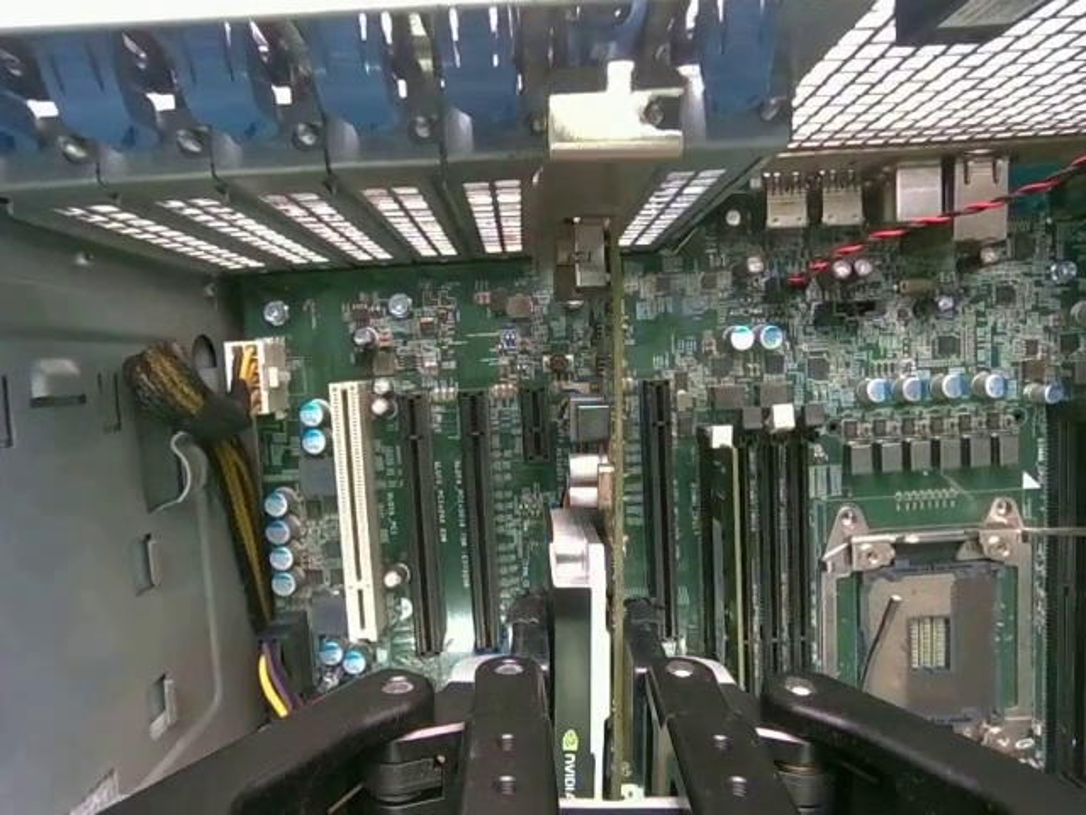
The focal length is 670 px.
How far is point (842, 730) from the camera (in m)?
0.089
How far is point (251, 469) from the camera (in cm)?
21.7
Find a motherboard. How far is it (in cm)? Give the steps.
Position in the image: (835, 442)
Edge pixels: (262, 459), (1051, 485)
Span in pixels = √((1051 − 262)² + (485 − 459)²) = 789 px
Physical span ≈ 27.9 cm
Distance = focal length × physical span ÷ span in pixels = 670 × 27.9 ÷ 789 = 23.7 cm
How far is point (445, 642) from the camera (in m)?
0.234
